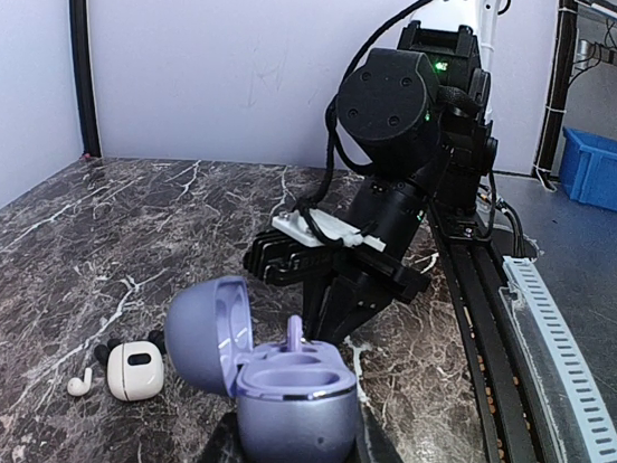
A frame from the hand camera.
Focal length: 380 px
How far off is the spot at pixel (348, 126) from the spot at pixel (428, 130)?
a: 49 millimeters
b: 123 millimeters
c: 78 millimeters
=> a
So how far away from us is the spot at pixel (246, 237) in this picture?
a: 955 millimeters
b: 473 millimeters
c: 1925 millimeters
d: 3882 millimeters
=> b
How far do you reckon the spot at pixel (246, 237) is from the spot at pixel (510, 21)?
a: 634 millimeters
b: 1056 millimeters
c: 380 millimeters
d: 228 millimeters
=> a
